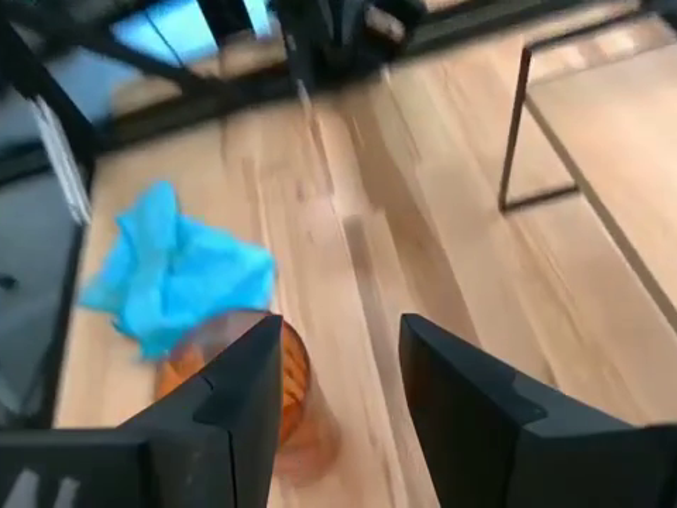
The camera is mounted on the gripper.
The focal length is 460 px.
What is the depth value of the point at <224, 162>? Its depth is about 58cm.
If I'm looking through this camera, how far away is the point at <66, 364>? The point at <66, 364> sits about 46cm away.
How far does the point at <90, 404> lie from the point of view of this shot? I'd say 43cm.
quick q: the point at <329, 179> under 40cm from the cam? no
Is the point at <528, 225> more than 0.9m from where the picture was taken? no
